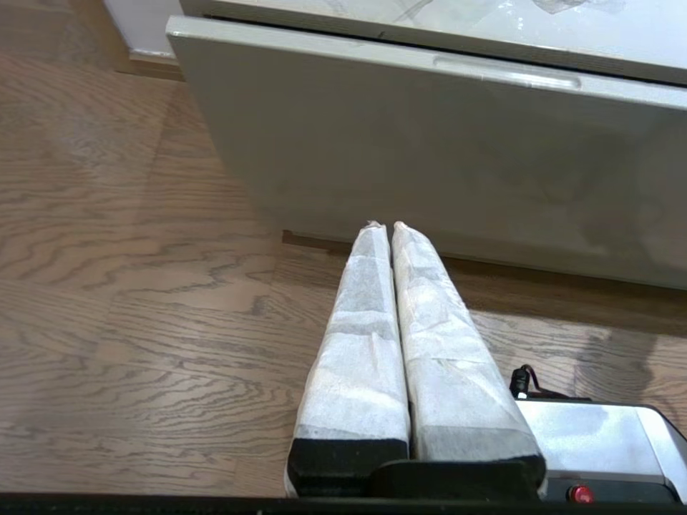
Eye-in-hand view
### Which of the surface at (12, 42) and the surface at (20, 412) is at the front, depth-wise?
the surface at (20, 412)

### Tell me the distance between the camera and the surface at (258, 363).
approx. 87.6 cm

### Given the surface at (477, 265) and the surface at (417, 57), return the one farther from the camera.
the surface at (477, 265)

